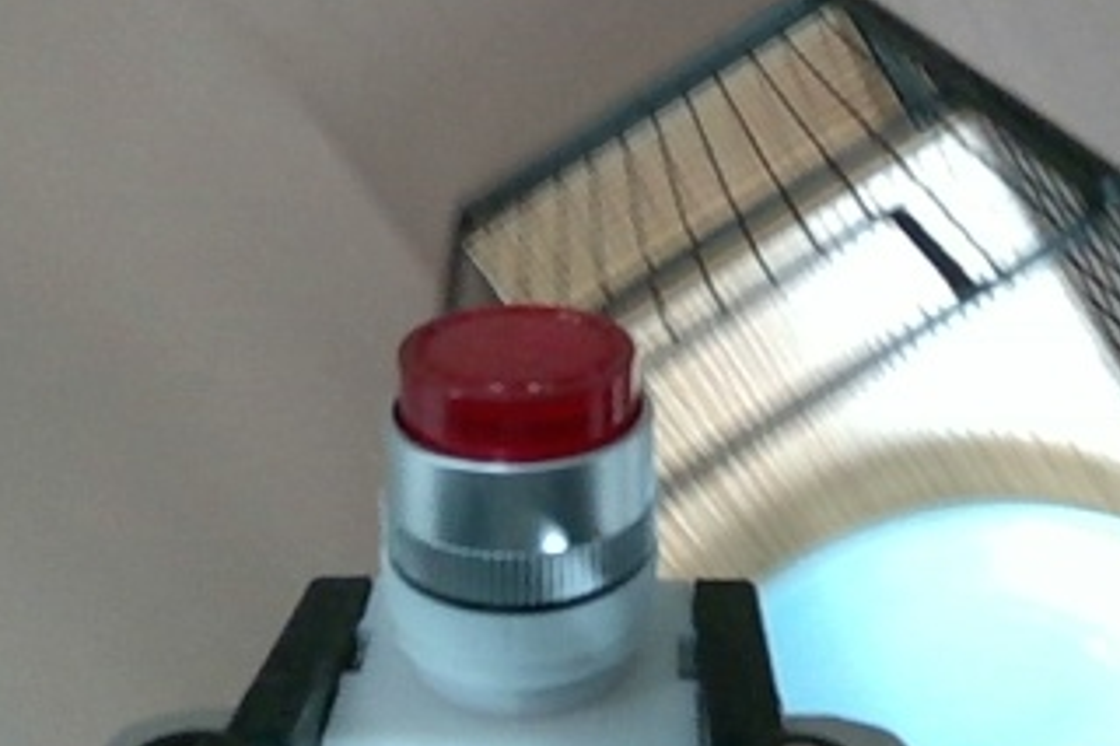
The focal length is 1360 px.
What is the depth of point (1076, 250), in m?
0.314
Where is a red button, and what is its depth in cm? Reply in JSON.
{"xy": [519, 383], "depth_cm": 12.5}
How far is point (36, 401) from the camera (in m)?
0.498
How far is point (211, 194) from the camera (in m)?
0.480
